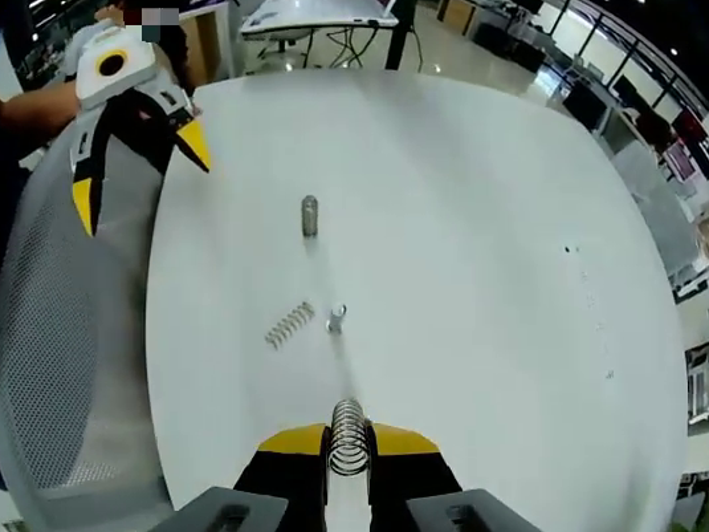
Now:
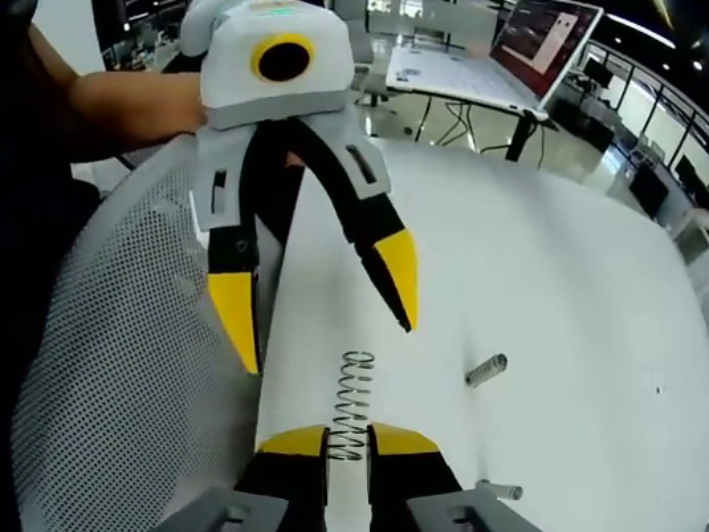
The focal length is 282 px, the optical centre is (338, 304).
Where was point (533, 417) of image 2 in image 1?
[386, 263]
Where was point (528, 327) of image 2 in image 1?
[375, 189]
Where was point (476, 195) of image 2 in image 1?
[333, 100]
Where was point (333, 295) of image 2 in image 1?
[196, 198]
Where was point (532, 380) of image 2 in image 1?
[380, 231]
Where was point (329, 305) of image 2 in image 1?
[193, 206]
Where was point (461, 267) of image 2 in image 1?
[306, 154]
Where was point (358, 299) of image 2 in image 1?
[215, 195]
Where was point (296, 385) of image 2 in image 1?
[169, 267]
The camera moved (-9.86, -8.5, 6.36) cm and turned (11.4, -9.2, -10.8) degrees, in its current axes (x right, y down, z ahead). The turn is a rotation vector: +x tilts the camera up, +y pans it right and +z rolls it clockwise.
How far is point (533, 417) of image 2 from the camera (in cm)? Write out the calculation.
Match in image 1: (386, 263)
Lens distortion: too large to triangulate
Estimated depth ≈ 21.7 cm
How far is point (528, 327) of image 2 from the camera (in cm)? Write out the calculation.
Match in image 1: (375, 189)
Lens distortion: too large to triangulate
Estimated depth ≈ 26.8 cm
